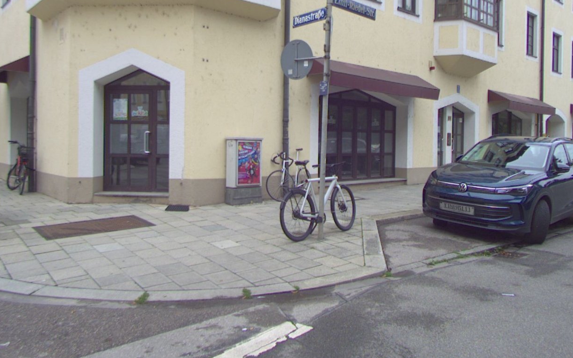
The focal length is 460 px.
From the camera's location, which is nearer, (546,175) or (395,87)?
(546,175)

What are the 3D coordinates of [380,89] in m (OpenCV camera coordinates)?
(2.35, -2.18, 11.69)

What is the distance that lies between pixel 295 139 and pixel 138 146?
3598mm

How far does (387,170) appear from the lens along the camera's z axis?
48.7 ft

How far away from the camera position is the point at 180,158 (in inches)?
356

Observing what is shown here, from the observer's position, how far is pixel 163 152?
947 centimetres

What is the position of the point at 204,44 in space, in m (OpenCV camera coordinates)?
(-1.64, -2.58, 8.98)

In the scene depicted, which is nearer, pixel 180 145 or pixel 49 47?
pixel 180 145

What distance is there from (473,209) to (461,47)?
8855mm

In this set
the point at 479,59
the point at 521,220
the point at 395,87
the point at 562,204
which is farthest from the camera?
the point at 479,59

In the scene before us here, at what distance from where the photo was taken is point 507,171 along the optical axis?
7.54 metres

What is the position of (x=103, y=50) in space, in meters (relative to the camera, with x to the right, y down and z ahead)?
(-3.65, -2.45, 8.91)

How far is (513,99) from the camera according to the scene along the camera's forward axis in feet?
57.1

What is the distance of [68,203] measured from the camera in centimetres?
909

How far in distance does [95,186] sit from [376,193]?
21.7ft

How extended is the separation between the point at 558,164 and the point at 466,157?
1503mm

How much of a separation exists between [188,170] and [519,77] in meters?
16.3

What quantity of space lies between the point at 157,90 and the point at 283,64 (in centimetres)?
335

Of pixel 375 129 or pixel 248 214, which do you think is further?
pixel 375 129

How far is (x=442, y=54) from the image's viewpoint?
14906mm

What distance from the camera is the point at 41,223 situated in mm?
7207

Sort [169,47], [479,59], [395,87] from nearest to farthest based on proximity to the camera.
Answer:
[169,47], [395,87], [479,59]

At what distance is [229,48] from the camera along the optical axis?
9.45 metres
